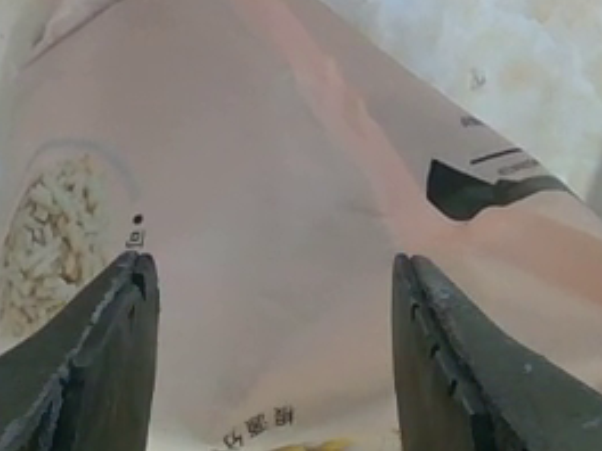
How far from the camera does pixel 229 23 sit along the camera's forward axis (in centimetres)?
20.3

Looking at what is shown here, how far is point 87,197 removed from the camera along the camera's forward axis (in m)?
0.197

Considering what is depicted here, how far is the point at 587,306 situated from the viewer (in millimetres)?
166

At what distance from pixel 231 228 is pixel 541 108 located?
16.6 cm

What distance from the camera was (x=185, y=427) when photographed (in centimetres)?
16.9

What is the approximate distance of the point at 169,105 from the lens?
19.8 cm

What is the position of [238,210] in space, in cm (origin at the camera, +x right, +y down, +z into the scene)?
(-1.2, -0.3, 18.2)

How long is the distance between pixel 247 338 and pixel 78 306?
55mm

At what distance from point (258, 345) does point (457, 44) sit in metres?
0.151

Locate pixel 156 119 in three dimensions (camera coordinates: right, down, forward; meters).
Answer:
(-0.029, -0.022, 0.197)

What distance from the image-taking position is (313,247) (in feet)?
0.575

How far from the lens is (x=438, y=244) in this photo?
0.171 meters

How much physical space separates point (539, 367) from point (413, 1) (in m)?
0.195

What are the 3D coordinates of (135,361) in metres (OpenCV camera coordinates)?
(-0.021, 0.017, 0.123)

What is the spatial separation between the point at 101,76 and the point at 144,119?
0.061 feet

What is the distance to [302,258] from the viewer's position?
0.175 metres

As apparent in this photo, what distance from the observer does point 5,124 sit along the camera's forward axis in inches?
9.59
